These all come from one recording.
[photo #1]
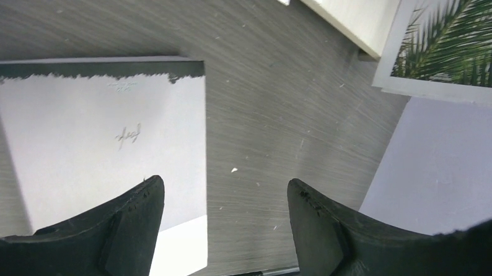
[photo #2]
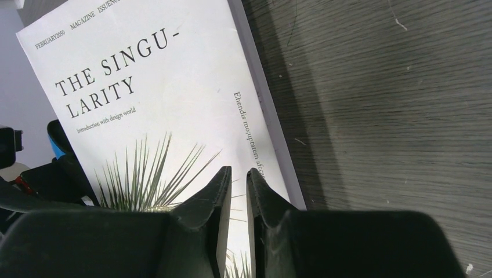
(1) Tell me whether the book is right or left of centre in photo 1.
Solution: Left
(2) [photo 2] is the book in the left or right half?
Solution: Left
